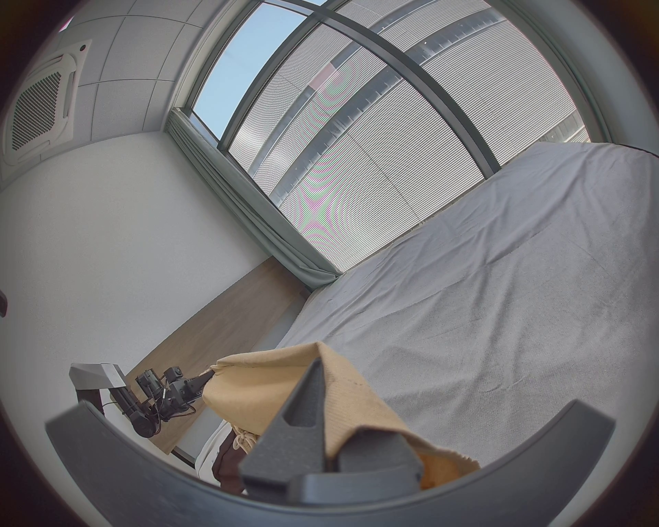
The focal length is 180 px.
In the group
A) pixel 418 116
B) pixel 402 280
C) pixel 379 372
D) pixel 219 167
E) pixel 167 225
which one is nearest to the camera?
pixel 379 372

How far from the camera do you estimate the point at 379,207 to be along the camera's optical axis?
1.158 m

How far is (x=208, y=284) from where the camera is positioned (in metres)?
1.037

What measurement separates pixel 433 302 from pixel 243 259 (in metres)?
1.319

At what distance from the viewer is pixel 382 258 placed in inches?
40.52

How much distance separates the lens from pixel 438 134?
84.5cm

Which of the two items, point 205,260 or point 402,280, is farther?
point 205,260

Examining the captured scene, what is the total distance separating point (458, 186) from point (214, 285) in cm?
172.9

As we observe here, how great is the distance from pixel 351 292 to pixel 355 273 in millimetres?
254

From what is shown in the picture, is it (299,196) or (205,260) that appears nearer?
(205,260)

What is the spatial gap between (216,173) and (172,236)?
66.6cm

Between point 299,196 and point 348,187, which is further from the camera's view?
point 299,196

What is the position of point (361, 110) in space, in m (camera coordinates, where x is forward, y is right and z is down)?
(0.924, 0.212, -0.991)

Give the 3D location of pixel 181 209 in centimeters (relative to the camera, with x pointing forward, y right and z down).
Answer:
(112.7, -116.7, -43.2)

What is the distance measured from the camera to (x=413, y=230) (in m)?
1.026

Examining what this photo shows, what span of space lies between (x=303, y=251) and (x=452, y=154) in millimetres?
1245

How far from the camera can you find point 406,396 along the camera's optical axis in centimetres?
27.5

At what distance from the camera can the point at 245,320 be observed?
105.4 centimetres

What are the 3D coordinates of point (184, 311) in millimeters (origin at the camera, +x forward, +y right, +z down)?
(848, -847, 275)

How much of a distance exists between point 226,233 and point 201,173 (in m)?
0.678

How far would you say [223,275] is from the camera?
1.145 m

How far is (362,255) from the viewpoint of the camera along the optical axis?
1.338m

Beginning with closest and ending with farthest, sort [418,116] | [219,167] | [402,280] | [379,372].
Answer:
[379,372] < [402,280] < [418,116] < [219,167]
